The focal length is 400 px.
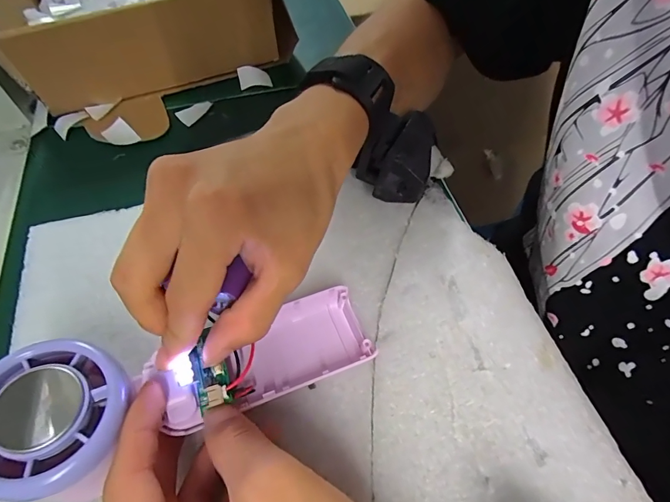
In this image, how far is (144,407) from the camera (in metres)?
0.155

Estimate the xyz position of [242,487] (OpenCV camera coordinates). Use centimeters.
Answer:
(-2.8, 7.2, 12.1)

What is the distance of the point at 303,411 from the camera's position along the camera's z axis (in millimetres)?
195

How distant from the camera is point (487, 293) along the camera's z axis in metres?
0.225

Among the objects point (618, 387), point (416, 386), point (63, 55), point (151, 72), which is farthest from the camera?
point (151, 72)

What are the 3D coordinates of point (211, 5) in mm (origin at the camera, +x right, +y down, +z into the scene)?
(-95, -188, 300)

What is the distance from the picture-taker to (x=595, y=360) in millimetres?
236

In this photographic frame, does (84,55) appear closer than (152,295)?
No

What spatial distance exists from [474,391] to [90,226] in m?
0.251

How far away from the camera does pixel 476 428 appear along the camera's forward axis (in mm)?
187

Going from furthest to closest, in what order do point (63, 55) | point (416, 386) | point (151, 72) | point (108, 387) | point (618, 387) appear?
1. point (151, 72)
2. point (63, 55)
3. point (618, 387)
4. point (416, 386)
5. point (108, 387)

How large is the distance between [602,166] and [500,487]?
0.541ft

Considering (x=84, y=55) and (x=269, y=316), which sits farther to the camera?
(x=84, y=55)

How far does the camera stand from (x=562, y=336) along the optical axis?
0.806 feet

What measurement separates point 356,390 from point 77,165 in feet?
0.884

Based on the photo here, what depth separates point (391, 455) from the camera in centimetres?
18.3

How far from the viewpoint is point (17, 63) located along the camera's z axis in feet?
0.919

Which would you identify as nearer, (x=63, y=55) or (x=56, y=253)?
(x=56, y=253)

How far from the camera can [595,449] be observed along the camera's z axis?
185mm

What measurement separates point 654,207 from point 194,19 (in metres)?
0.327

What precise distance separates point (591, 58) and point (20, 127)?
0.401m

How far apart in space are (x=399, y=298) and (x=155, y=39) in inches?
10.61

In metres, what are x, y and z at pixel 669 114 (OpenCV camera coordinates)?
(0.157, -0.065, 0.188)
